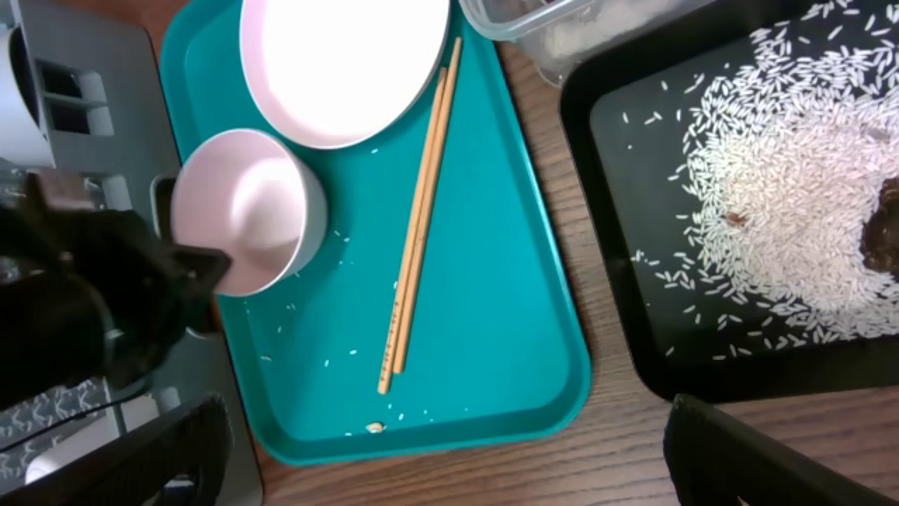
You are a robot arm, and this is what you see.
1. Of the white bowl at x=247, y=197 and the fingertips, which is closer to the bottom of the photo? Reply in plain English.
The fingertips are closer to the bottom edge than the white bowl at x=247, y=197.
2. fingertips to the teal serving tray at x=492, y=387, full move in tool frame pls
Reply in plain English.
Using the gripper's own axes, the move from the fingertips to the teal serving tray at x=492, y=387 is 31 mm right, 145 mm down and 175 mm forward.
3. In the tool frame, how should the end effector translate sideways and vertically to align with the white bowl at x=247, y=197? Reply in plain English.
The alignment correction needed for the white bowl at x=247, y=197 in gripper coordinates is 169 mm left and 47 mm down.
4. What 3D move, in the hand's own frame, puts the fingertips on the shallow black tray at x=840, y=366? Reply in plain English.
The gripper should go 196 mm right, 74 mm down and 111 mm forward.
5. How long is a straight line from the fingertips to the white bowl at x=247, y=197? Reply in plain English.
I estimate 342 mm.
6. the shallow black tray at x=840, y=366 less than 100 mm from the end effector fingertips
No
